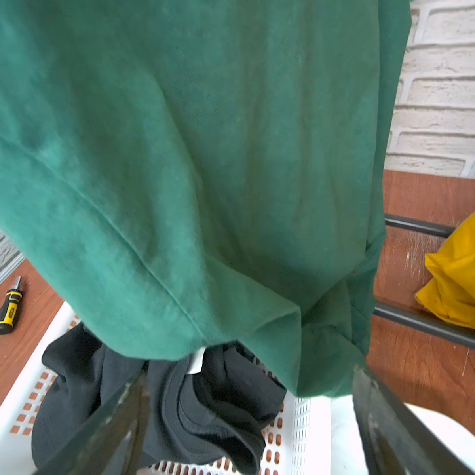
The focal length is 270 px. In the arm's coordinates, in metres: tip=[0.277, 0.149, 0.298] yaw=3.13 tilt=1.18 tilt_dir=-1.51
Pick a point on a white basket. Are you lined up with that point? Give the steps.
White basket: at (11, 441)
Where the gripper would land, going straight down: (291, 449)
Gap right in the picture ≈ -0.301 m
Gap up in the picture ≈ 0.003 m
Picture right, in the arm's axes = (cos(yaw), sin(yaw)) = (cos(3.13), sin(3.13)) = (-1.000, 0.012)
Picture up, in the arm's axes = (-sin(yaw), cos(yaw)) = (-0.012, -1.000)
Move = gap right × picture right + gap up × picture up = -0.301 × (-1.000, 0.012) + 0.003 × (-0.012, -1.000) = (0.301, -0.007) m
Target = tip + move = (0.277, 0.149) + (0.301, -0.007) = (0.578, 0.142) m
Length of the move = √(0.301² + (-0.007)²) = 0.301 m
Lined up (within 0.02 m)? 0.301 ≥ 0.02, so no
